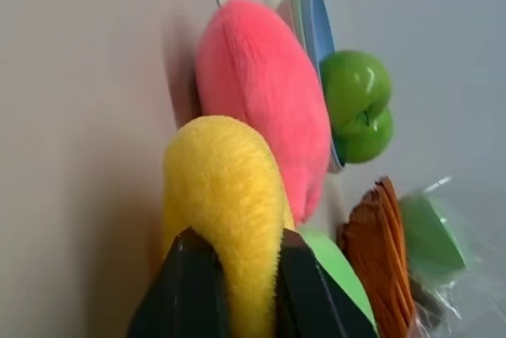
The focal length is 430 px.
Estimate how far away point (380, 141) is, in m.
0.42
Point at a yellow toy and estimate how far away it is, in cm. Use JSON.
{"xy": [223, 181], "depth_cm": 7.8}
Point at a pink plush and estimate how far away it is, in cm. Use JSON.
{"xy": [256, 78], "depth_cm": 15.8}
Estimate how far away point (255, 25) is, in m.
0.17
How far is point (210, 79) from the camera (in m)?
0.17
